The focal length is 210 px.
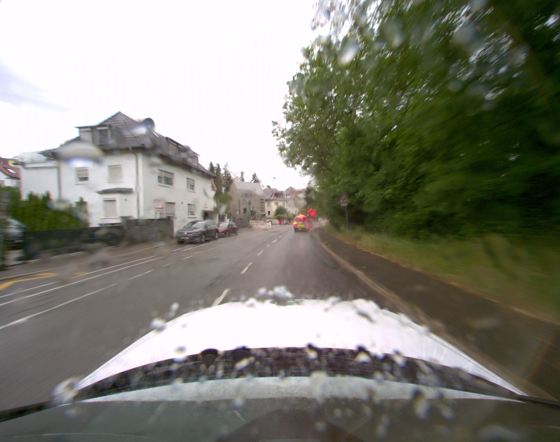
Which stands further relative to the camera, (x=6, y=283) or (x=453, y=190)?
(x=6, y=283)

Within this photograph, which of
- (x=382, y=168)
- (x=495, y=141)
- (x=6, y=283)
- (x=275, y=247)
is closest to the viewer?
(x=495, y=141)

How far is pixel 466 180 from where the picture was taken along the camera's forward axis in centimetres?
467

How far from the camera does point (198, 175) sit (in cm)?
2600

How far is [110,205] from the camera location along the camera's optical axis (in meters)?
16.8

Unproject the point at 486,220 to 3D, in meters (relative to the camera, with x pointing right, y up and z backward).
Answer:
(4.93, -0.01, -5.10)

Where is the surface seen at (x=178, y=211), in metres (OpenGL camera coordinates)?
(-10.89, 0.83, -21.70)

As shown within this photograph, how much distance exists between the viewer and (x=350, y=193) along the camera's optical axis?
47.1 feet

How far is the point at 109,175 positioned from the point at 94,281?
16.1m

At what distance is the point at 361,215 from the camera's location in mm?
16626

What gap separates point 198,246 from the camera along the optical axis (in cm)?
1257

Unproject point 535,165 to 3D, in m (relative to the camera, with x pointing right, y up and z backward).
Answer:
(4.78, 1.02, -3.98)

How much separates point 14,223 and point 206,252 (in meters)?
6.91

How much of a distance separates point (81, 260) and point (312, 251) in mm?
10037

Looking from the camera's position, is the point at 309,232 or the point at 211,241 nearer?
the point at 211,241

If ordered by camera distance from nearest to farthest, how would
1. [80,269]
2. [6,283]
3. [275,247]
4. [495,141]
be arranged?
[495,141] < [6,283] < [80,269] < [275,247]

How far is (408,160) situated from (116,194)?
19.7 metres

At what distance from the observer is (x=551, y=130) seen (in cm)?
375

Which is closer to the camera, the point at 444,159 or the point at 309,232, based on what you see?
the point at 444,159

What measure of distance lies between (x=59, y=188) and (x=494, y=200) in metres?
27.9

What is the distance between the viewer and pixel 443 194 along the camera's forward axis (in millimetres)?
5525

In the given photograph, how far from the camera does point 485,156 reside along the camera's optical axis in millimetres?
4620

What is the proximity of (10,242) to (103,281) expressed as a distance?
19.1ft
